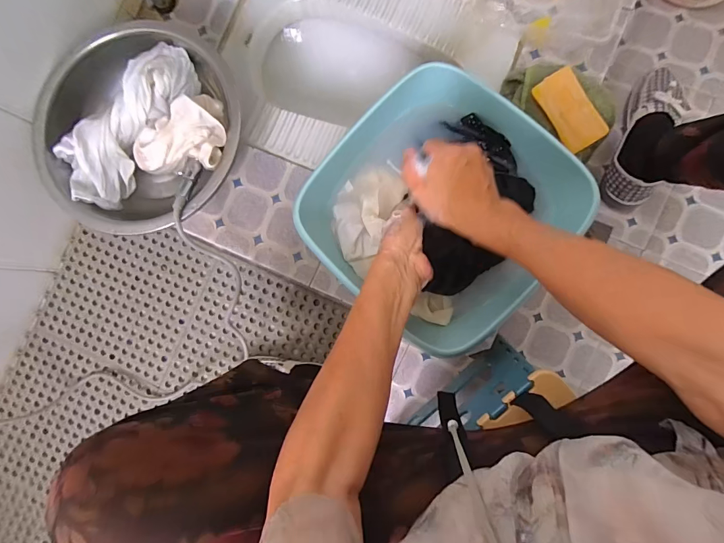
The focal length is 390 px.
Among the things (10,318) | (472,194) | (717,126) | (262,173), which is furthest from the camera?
(10,318)

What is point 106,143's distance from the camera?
0.593 m

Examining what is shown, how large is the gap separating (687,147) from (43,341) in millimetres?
1151

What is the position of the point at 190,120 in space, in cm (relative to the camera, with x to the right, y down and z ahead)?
(-25.0, -21.9, 56.5)

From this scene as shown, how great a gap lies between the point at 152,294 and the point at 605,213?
2.859 ft

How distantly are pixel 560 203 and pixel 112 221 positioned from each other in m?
0.656

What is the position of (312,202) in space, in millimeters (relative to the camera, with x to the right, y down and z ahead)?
(-70, -98, 554)

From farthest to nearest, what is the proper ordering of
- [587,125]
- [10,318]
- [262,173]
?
[10,318], [262,173], [587,125]

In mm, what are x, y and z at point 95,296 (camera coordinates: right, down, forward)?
(-539, 50, 782)

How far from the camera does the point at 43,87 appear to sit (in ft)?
1.979

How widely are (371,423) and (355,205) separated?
12.92 inches

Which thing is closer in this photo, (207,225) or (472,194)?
(472,194)

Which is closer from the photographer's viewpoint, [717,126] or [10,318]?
[717,126]

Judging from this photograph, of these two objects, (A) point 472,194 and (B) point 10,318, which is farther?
(B) point 10,318

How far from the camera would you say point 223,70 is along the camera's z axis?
0.587 meters

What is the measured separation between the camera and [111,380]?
77.8 centimetres

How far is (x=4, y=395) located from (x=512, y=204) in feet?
3.311

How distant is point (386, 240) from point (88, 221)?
18.57 inches

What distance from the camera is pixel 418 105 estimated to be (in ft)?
1.876

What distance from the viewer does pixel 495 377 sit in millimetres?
579

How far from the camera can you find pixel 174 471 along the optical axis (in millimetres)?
307

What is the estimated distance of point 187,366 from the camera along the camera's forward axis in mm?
762

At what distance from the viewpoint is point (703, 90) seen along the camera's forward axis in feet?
2.324
